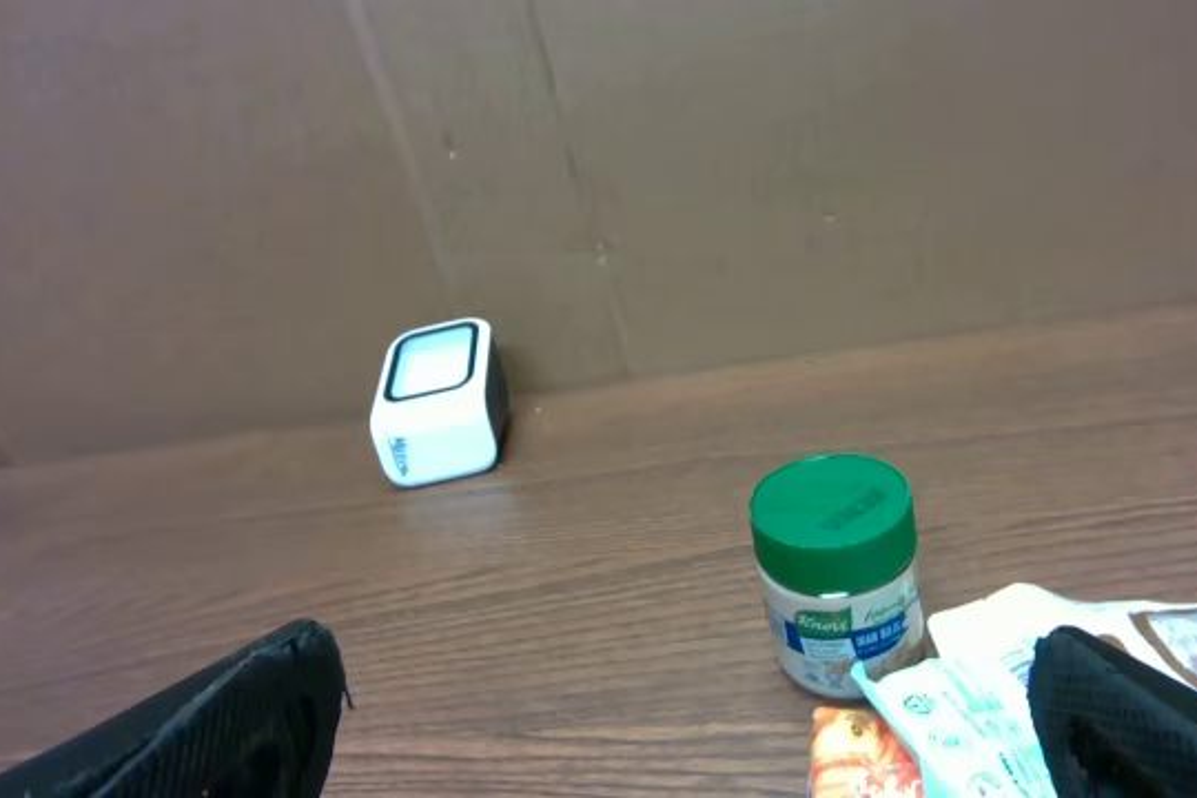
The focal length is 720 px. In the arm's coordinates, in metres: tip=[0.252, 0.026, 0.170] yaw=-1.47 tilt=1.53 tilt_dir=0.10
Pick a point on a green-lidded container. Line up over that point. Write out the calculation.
Green-lidded container: at (834, 506)
Spot straight below the gripper: below the picture
Error right in the picture ~ 0.036 m
Error up in the picture ~ 0.162 m
Picture right, in the arm's axes = (cos(yaw), sin(yaw)) = (cos(-1.47), sin(-1.47)) = (0.101, -0.995)
Picture up, in the arm's axes = (-sin(yaw), cos(yaw)) = (0.995, 0.101)
Move = error right * picture right + error up * picture up = 0.036 * (0.101, -0.995) + 0.162 * (0.995, 0.101) = (0.165, -0.019) m
Goal = tip + move = (0.252, 0.026) + (0.165, -0.019) = (0.417, 0.007) m
Length of the move = sqrt(0.165**2 + (-0.019)**2) = 0.166 m
Lined up already (within 0.02 m)? 0.166 >= 0.02, so no
